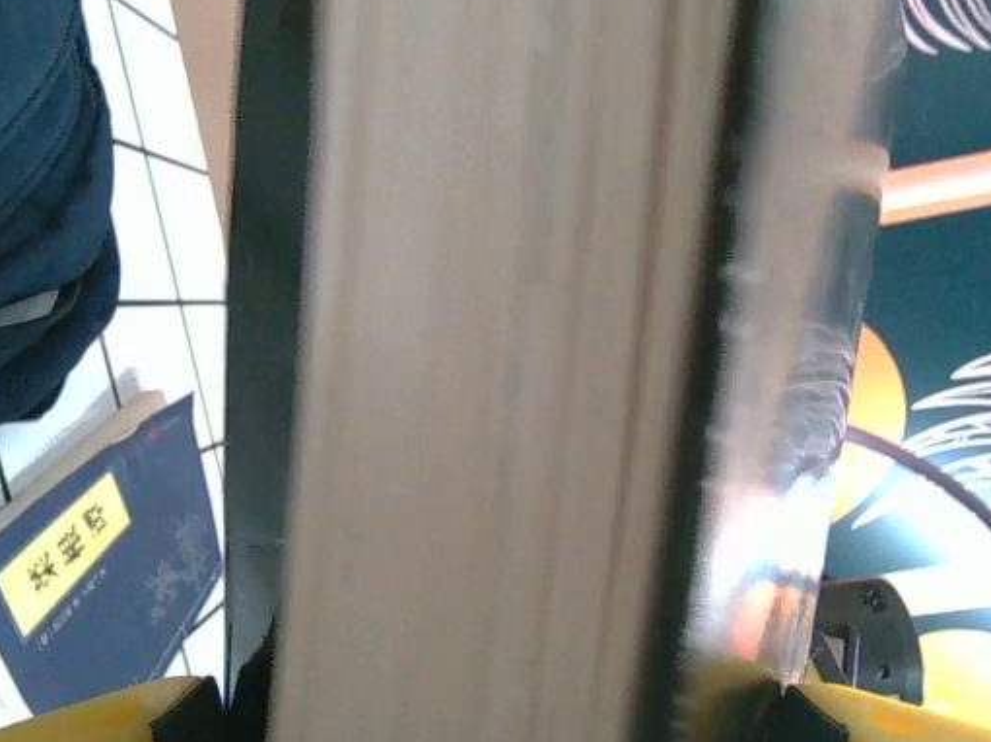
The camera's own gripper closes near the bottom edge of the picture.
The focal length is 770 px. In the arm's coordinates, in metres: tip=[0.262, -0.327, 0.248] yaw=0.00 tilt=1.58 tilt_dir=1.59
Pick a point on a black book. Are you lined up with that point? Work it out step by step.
Black book: pixel (494, 358)
Where the gripper would land if it went straight down: left of the picture
Offset right in the picture ≈ -0.052 m (measured parallel to the ground, though from here the point appears right of the landing spot)
Offset up in the picture ≈ -0.017 m
Picture right, in the arm's axes = (cos(yaw), sin(yaw)) = (cos(0.00), sin(0.00)) = (1.000, 0.000)
Picture up, in the arm's axes = (-sin(yaw), cos(yaw)) = (0.000, 1.000)
Move = offset right * picture right + offset up * picture up = -0.052 * (1.000, 0.000) + (-0.017) * (0.000, 1.000) = (-0.052, -0.017) m
Target = tip + move = (0.262, -0.327) + (-0.052, -0.017) = (0.210, -0.344) m
Distance to move = sqrt((-0.052)^2 + (-0.017)^2) = 0.055 m
Lined up (within 0.02 m)? 0.055 >= 0.02, so no
